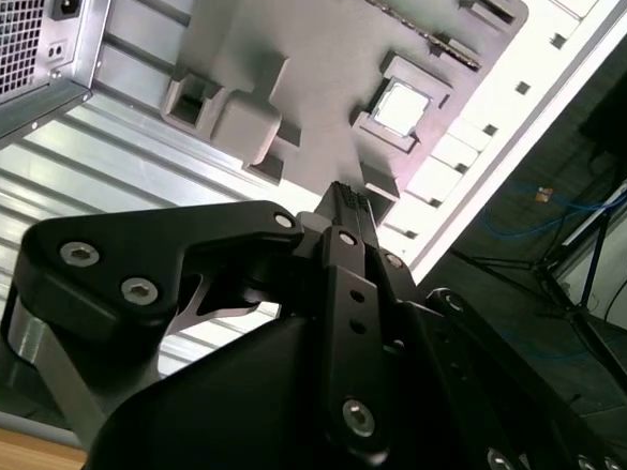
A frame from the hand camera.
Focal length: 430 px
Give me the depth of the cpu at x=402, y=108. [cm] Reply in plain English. I'd say 33.3 cm.
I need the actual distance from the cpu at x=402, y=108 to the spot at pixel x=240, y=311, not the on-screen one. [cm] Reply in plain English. That's roughly 26.5 cm.
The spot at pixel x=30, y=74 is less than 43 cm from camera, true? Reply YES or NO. YES.
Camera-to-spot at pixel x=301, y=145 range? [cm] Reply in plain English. Its depth is about 36.4 cm.
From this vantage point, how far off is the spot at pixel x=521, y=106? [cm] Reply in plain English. About 35.1 cm.
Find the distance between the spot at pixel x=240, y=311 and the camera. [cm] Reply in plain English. It's 11.4 cm away.
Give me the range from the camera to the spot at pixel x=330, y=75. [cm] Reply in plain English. Roughly 33.2 cm from the viewpoint.
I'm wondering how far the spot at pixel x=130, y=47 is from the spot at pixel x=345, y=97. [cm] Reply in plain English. ~17.3 cm
